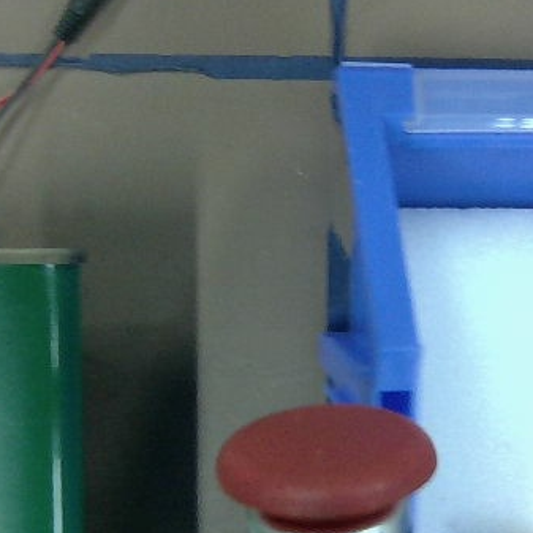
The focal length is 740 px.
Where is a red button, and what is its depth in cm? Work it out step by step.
Location: (318, 467)
Opposite edges: (217, 468), (434, 468)
Span in the image = 434 − 217 = 217 px
Actual span ≈ 4.0 cm
Distance = focal length × actual span / span in the image = 740 × 4.0 / 217 = 13.6 cm
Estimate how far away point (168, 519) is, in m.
0.328
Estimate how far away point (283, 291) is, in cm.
32.3
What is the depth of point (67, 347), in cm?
25.3
